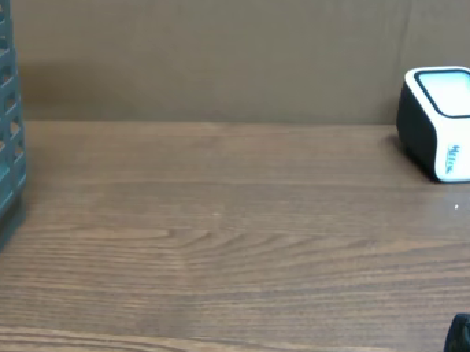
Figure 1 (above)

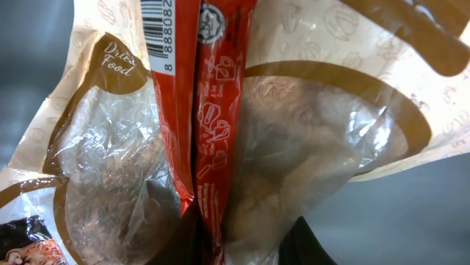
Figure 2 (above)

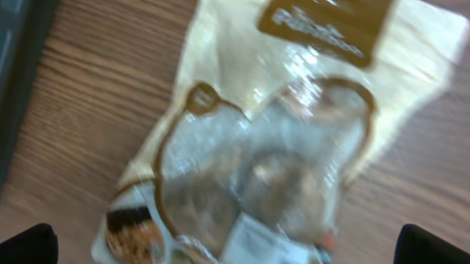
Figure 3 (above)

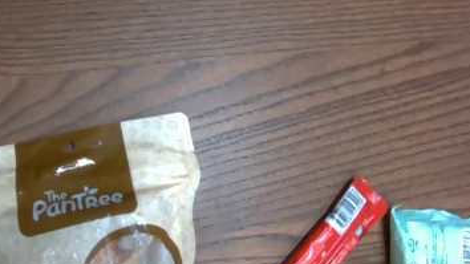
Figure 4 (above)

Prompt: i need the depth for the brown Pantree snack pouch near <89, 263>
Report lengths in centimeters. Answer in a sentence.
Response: The distance from the camera to the brown Pantree snack pouch near <89, 263> is 24.0 centimetres.

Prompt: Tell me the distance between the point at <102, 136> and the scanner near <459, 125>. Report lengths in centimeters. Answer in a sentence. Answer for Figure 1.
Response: The 3D distance between the point at <102, 136> and the scanner near <459, 125> comes to 42.2 centimetres.

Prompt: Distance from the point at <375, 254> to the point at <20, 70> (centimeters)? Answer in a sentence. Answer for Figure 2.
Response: A string stretched from the point at <20, 70> to the point at <375, 254> would measure 21.5 centimetres.

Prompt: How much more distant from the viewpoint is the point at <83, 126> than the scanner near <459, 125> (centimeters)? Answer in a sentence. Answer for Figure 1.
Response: The range offset of the point at <83, 126> beyond the scanner near <459, 125> is 14.8 centimetres.

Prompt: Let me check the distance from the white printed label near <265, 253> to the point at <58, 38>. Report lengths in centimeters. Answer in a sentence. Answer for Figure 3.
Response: A straight line from the white printed label near <265, 253> to the point at <58, 38> would be 20.5 centimetres long.

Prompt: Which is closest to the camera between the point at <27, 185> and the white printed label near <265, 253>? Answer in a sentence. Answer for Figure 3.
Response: Of the point at <27, 185> and the white printed label near <265, 253>, the shallower in depth is the white printed label near <265, 253>.

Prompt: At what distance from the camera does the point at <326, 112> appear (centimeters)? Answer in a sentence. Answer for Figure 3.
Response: The scene depth at the point at <326, 112> is 20.9 centimetres.

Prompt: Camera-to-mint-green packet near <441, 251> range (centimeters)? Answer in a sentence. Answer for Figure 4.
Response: The distance from the camera to the mint-green packet near <441, 251> is 30.8 centimetres.

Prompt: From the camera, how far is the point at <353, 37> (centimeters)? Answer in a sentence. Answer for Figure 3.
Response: The photo places the point at <353, 37> at a depth of 20.5 centimetres.

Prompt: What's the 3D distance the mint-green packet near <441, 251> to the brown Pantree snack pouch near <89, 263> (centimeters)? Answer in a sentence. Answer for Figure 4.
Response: From the mint-green packet near <441, 251> to the brown Pantree snack pouch near <89, 263> it is 23.7 centimetres.

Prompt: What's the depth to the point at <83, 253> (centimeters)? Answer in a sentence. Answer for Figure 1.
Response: Looking through the camera, the point at <83, 253> is about 37.6 centimetres away.

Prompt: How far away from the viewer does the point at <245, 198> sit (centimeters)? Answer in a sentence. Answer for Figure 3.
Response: The point at <245, 198> lies at roughly 20.3 centimetres from the camera.

